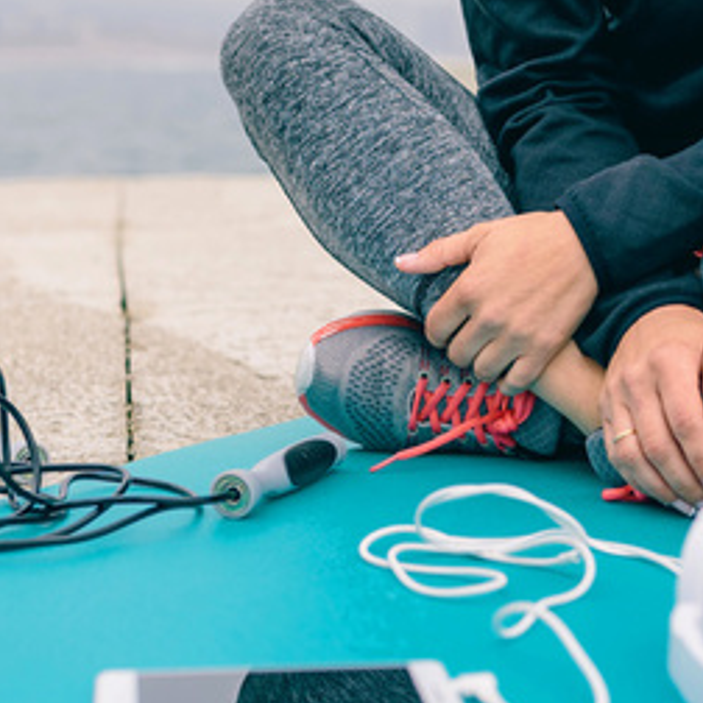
Looking at this photo, would you say the spot at (693, 218) is nearer to the camera than the white earphone cable at (495, 578)?
Options: Yes | No
Answer: No
Need depth of the spot at (662, 394) from the camera.
Options: 38.3 cm | 21.0 cm | 69.9 cm
Answer: 69.9 cm
What's the distance to the spot at (562, 333) from the camera position?
Options: 38.6 cm | 75.1 cm
Answer: 75.1 cm
Estimate the distance between the camera and the spot at (294, 481).
Options: 76.4 cm | 36.9 cm
Answer: 76.4 cm
How far are the white earphone cable at (495, 578) and the spot at (662, 394) from each other?
Options: 12.7 cm | 2.1 cm | 3.8 cm | 7.0 cm
Answer: 12.7 cm
how far the spot at (294, 481) from the spot at (562, 333)
Options: 15.7 cm | 10.3 cm | 6.7 cm
Answer: 15.7 cm
